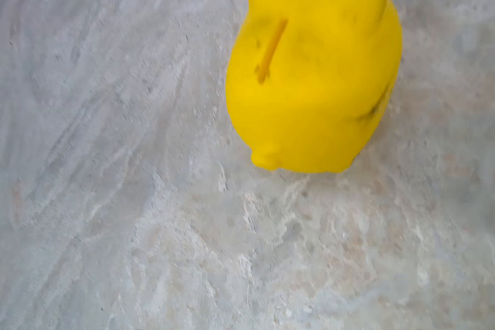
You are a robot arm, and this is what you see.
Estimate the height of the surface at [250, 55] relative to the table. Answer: Its height is 9.8 centimeters.
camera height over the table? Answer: It's 22.2 centimeters up.
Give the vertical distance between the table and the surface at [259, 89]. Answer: Its height is 9.6 centimeters.
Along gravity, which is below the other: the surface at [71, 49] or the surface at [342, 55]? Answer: The surface at [71, 49] is lower.
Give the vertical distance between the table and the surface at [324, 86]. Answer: Its height is 9.4 centimeters.
